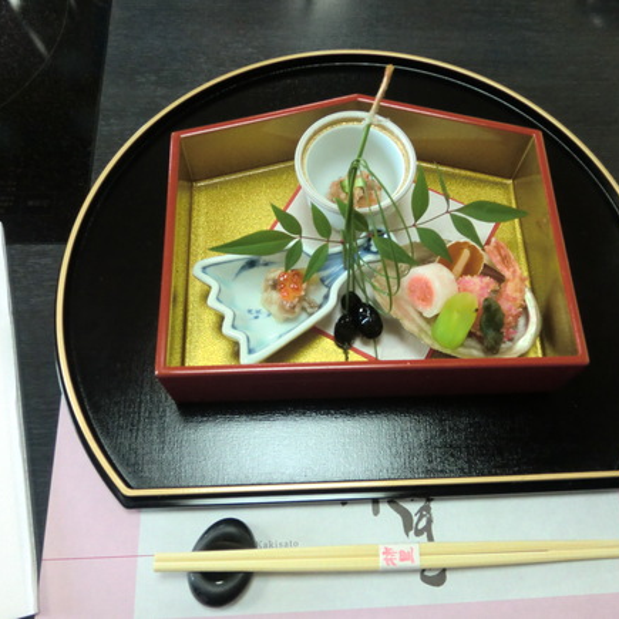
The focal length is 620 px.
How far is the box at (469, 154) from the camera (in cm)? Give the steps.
Edges: (162, 257), (568, 257)
Actual size ≈ 23.5 cm
Apparent size = 568 - 162 = 406 px
Distance = focal length × actual size / apparent size = 620 × 23.5 / 406 = 35.9 cm
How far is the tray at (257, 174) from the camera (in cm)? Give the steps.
Edges: (162, 248), (566, 248)
Actual size ≈ 23.3 cm
Apparent size = 566 - 162 = 404 px
Distance = focal length × actual size / apparent size = 620 × 23.3 / 404 = 35.8 cm
